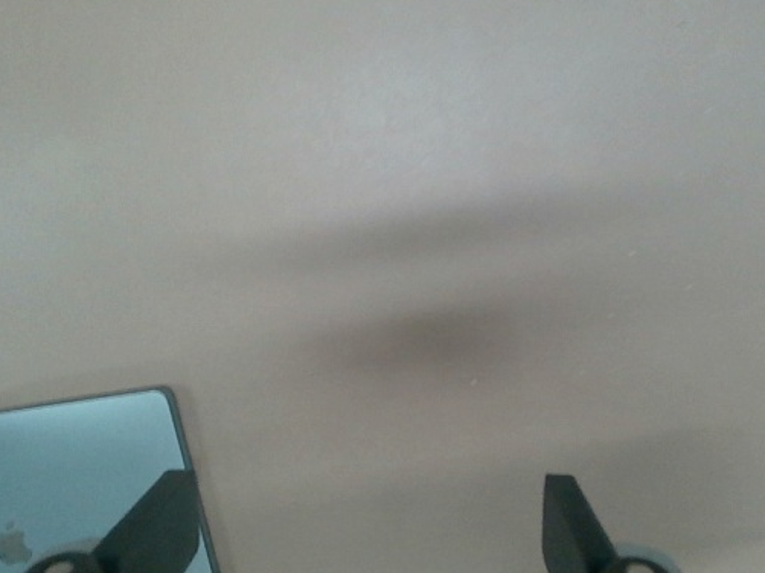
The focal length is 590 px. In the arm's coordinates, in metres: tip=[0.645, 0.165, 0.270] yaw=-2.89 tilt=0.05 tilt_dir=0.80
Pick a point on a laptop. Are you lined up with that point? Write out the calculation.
Laptop: at (26, 483)
Where the gripper would land: (411, 301)
Error right in the image ~ -0.301 m
Error up in the image ~ -0.140 m
Image right, in the arm's axes = (cos(yaw), sin(yaw)) = (cos(-2.89), sin(-2.89)) = (-0.969, -0.249)
Image up, in the arm's axes = (-sin(yaw), cos(yaw)) = (0.249, -0.969)
Move = error right * image right + error up * image up = -0.301 * (-0.969, -0.249) + (-0.140) * (0.249, -0.969) = (0.257, 0.211) m
Target = tip + move = (0.645, 0.165) + (0.257, 0.211) = (0.902, 0.376) m
Length of the move = sqrt(0.257**2 + 0.211**2) = 0.333 m
Lined up (within 0.02 m)? 0.333 >= 0.02, so no
